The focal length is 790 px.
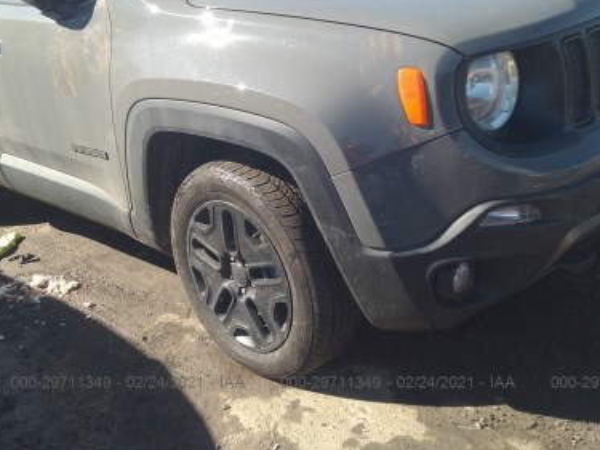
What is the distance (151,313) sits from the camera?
3639 millimetres

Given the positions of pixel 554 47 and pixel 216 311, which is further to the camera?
pixel 216 311

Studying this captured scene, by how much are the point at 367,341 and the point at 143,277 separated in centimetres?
130

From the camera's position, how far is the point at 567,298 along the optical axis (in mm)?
3339

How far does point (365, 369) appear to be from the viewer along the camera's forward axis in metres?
3.10

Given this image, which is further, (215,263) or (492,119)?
(215,263)

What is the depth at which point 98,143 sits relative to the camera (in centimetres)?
318

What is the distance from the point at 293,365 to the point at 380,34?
1222 mm

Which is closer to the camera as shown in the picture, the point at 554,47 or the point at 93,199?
the point at 554,47

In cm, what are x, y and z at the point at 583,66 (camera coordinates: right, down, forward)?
(89, -50, 252)

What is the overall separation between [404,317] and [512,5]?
1023 mm

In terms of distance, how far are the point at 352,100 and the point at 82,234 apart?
271 cm

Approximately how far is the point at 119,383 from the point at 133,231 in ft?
2.00

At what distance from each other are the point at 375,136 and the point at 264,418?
3.83 feet

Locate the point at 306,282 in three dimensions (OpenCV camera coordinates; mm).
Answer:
(20, 190, 2644)

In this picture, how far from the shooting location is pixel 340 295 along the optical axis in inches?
106

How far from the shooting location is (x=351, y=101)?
7.62 ft

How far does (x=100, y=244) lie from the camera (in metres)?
4.42

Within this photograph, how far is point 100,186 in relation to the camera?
3332 millimetres

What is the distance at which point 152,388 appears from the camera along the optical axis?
123 inches

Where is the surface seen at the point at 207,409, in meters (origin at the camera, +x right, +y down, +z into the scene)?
(-0.34, 0.68, 2.96)
